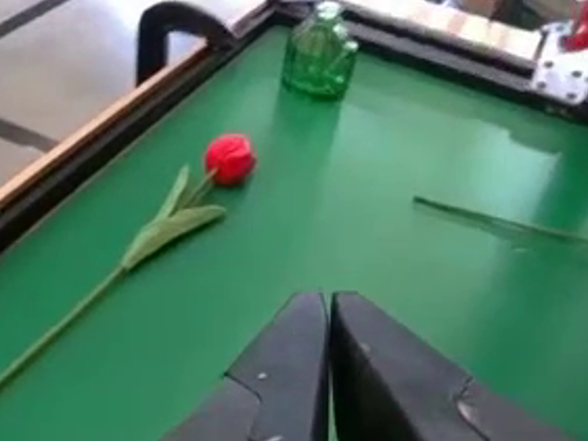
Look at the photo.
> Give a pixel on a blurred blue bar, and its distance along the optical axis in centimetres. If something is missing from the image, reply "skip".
skip
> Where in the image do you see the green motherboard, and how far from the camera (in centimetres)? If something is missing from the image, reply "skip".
skip
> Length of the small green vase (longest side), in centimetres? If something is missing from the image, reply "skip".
9.2cm.
